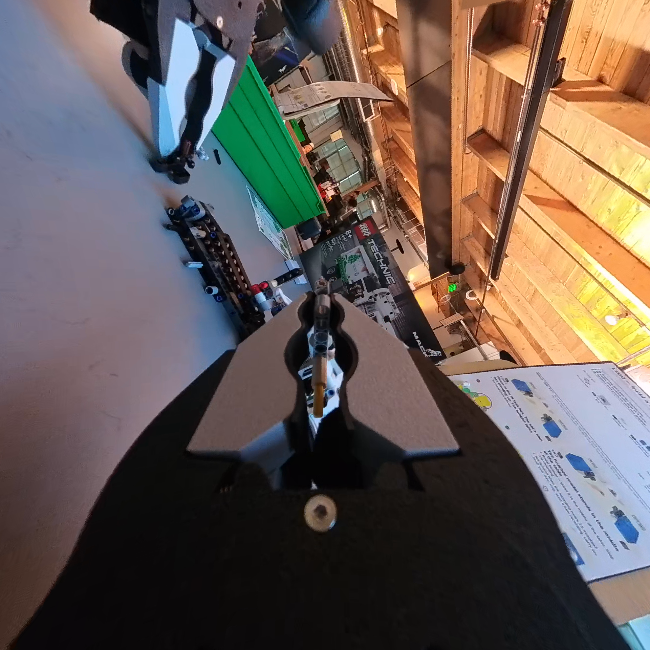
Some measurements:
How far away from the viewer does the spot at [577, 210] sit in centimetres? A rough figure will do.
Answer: 333 centimeters
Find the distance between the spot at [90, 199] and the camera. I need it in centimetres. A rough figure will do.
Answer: 16 centimeters
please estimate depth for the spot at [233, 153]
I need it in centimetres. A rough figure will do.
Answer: 47 centimeters
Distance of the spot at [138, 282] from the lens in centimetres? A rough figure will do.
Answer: 17 centimeters
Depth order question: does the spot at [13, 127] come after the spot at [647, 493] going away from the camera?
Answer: no
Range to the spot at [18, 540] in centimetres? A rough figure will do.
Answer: 8 centimeters
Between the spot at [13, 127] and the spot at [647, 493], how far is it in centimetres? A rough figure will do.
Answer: 74 centimeters
